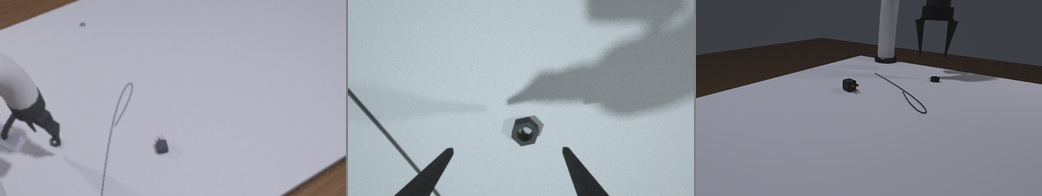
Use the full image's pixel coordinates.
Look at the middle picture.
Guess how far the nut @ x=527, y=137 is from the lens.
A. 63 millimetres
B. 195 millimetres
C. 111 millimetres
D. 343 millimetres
B.
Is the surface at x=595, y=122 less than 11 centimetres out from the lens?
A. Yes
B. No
B.
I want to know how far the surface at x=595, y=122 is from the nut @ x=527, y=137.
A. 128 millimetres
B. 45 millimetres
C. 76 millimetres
C.
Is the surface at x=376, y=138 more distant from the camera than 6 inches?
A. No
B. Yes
B.
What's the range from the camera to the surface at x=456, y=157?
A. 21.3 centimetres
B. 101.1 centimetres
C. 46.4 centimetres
A.
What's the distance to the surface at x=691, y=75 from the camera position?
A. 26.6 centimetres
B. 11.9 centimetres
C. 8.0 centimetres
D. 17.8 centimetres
D.
